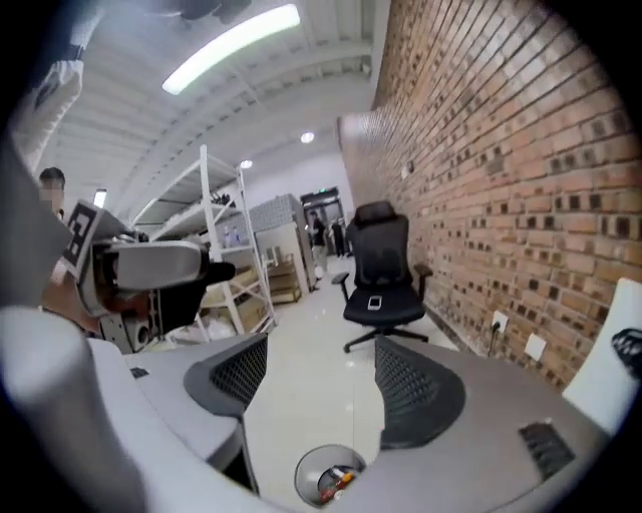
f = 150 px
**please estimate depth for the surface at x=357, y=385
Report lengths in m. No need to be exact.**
0.8 meters

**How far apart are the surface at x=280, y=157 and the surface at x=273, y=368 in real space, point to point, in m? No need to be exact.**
6.8 meters

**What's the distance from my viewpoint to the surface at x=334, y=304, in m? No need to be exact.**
2.1 meters

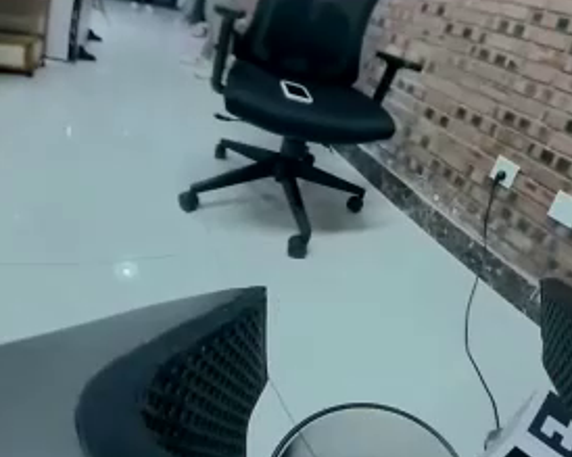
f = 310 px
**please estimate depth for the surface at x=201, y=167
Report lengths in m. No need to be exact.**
1.3 meters

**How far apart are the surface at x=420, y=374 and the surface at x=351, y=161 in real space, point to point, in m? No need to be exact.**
1.2 meters

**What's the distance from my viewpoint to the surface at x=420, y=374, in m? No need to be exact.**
0.8 meters

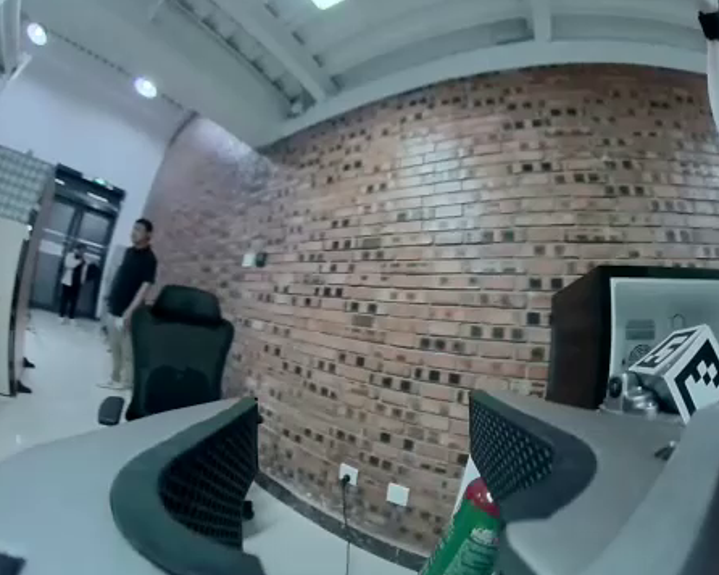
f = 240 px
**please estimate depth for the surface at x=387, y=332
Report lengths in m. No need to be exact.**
1.0 meters

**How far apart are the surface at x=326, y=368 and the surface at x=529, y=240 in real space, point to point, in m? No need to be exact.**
1.1 meters

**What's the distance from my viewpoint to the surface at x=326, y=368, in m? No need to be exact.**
1.2 meters

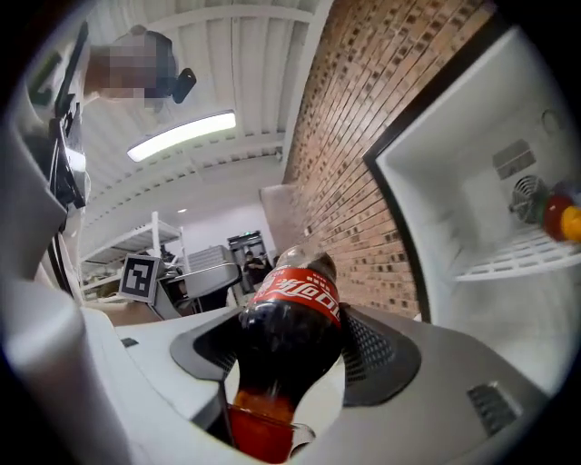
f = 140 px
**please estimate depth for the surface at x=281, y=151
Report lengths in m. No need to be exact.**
2.0 meters

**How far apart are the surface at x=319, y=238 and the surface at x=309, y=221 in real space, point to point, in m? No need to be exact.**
0.3 meters

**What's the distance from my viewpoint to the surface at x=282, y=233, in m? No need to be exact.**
3.9 meters

